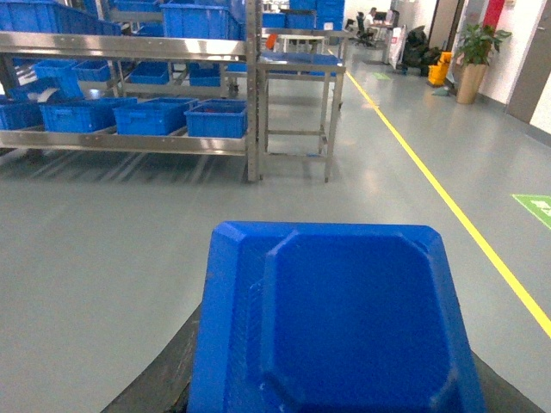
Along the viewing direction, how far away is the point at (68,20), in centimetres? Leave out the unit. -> 191.2
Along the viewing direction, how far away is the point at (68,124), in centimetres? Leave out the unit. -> 216.9
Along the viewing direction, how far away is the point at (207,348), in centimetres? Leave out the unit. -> 6.2
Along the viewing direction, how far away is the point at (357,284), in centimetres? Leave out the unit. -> 6.4
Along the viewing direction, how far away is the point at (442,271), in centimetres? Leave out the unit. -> 6.5
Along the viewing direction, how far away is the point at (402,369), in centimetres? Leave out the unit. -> 6.1
